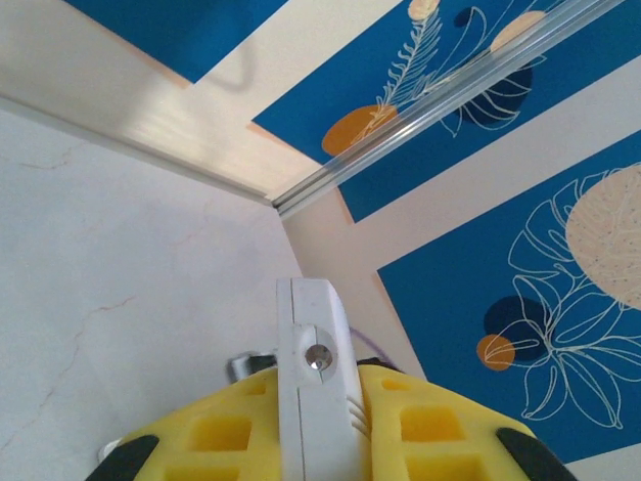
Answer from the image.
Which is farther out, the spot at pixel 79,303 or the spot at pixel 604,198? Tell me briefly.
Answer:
The spot at pixel 604,198 sits farther back.
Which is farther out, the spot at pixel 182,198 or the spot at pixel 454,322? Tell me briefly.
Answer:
The spot at pixel 454,322 sits farther back.
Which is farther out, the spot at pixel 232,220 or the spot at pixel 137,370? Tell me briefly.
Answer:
The spot at pixel 232,220 sits farther back.
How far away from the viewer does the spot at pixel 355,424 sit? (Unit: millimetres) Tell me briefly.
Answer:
66mm from the camera.
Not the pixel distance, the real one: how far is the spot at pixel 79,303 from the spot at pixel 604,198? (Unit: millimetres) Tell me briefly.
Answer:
I get 763mm.
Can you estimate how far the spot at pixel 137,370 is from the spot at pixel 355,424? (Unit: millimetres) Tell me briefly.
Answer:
Somewhere around 398mm.
